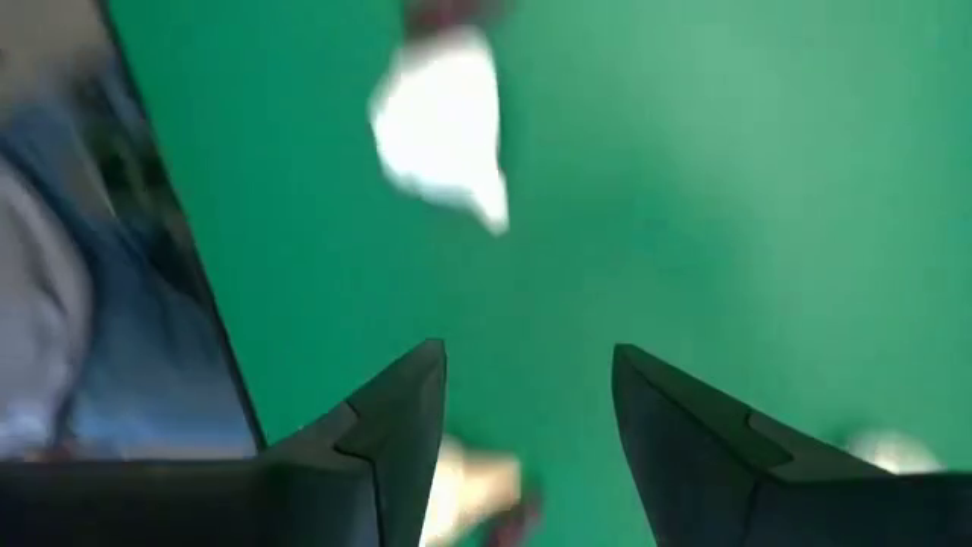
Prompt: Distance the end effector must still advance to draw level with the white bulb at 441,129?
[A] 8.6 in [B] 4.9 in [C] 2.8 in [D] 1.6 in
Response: [B] 4.9 in

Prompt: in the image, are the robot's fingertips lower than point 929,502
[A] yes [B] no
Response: [B] no

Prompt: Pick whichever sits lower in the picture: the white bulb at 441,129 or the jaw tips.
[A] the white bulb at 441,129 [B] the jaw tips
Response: [B] the jaw tips

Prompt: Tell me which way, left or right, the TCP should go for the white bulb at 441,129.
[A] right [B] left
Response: [B] left

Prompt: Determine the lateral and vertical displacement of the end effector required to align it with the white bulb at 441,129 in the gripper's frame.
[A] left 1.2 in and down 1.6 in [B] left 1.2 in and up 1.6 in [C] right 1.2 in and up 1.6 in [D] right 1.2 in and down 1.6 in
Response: [B] left 1.2 in and up 1.6 in

